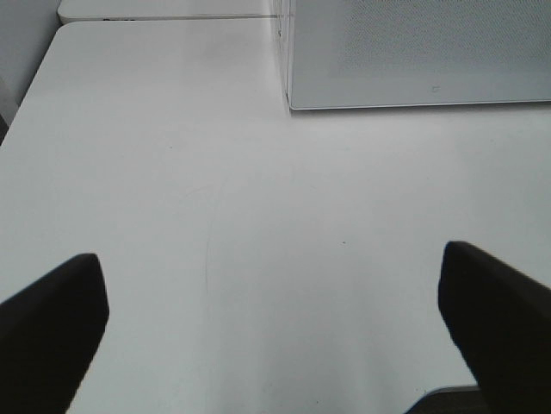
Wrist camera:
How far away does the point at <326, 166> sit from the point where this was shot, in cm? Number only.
48.4
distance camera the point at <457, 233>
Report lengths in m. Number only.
0.427
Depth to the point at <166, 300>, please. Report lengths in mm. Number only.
381
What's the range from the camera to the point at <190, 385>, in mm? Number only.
336
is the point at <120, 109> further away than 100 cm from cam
No
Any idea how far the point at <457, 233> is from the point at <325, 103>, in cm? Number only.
21.6
